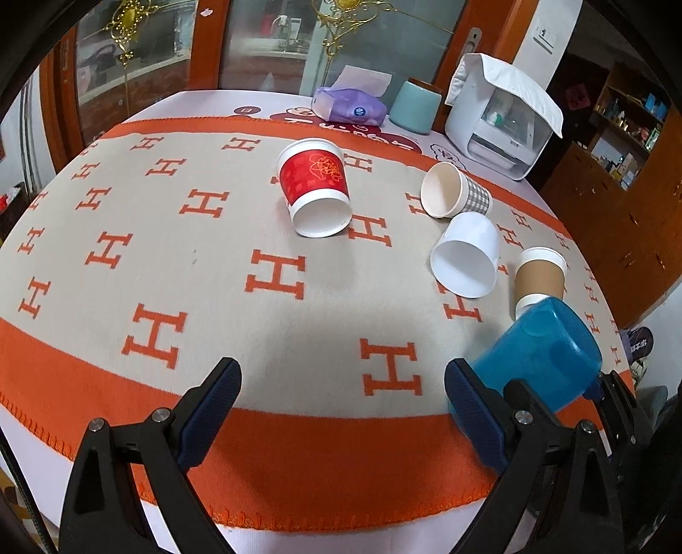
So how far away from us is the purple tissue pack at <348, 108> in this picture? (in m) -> 0.437 m
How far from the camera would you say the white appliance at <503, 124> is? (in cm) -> 46.3 cm
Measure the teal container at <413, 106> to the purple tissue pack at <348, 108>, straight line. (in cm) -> 18.8 cm
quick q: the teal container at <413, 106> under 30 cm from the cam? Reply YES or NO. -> NO
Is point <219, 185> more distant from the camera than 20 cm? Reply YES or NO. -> YES
